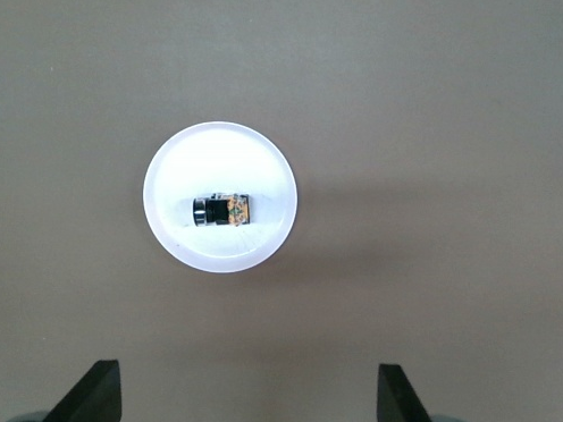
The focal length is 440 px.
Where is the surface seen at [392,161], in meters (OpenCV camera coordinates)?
(0.134, -0.060, 0.535)

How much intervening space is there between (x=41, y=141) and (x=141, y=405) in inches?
14.79

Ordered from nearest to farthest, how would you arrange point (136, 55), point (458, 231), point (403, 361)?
point (136, 55), point (458, 231), point (403, 361)

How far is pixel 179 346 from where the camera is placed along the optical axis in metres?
0.586

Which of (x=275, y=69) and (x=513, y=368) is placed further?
(x=513, y=368)

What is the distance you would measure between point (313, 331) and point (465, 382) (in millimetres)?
224

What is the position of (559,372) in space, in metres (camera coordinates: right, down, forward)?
(0.379, 0.221, 0.592)

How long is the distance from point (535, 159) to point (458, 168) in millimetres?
95

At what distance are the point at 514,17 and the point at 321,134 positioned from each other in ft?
0.841

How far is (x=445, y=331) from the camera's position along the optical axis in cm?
58.0

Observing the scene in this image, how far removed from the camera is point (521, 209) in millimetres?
547

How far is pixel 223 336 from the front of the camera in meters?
0.583

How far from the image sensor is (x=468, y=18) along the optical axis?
1.644 feet

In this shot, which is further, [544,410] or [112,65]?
[544,410]

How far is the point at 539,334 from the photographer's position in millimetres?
581

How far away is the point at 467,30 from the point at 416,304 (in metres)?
0.340

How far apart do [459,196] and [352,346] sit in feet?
0.784

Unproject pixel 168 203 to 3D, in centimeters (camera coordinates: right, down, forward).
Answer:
(-13.9, -0.9, 54.2)

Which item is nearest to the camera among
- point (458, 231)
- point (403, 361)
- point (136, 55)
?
point (136, 55)

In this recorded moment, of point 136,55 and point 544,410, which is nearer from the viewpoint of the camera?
point 136,55

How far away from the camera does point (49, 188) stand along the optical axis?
54.1 centimetres

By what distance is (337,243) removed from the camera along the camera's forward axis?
0.556 m

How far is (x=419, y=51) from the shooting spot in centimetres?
50.9
